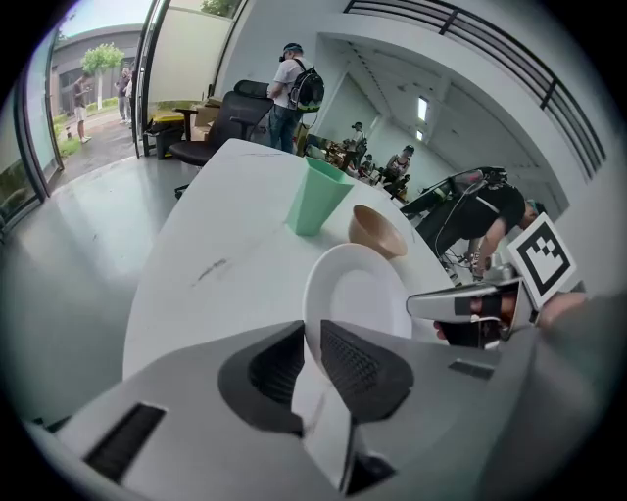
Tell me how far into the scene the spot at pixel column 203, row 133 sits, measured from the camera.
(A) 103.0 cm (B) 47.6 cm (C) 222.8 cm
A
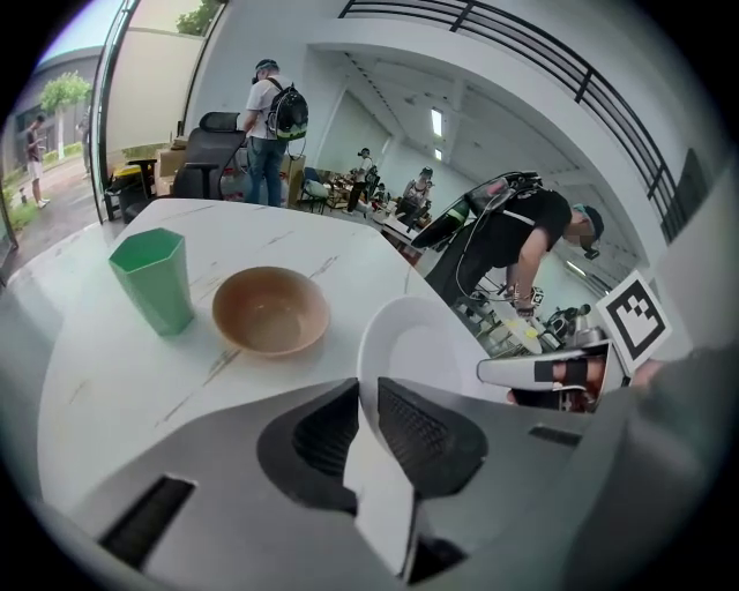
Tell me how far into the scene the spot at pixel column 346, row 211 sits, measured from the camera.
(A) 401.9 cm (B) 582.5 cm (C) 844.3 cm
A
